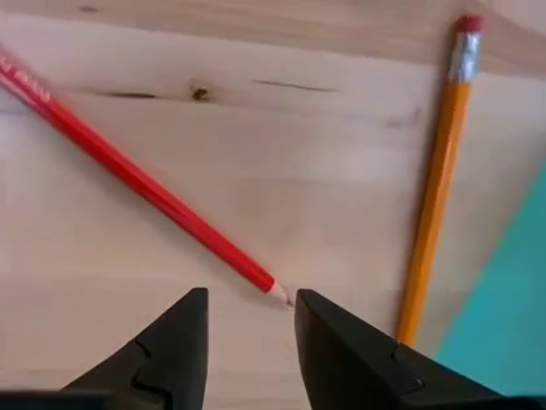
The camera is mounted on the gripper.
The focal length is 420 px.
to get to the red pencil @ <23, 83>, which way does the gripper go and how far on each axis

left 0.071 m / up 0.056 m / forward 0.041 m

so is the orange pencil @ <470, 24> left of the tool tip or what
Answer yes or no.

no

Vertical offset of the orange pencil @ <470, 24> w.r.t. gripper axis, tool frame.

up 0.074 m

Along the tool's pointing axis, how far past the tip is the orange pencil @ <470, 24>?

around 0.052 m

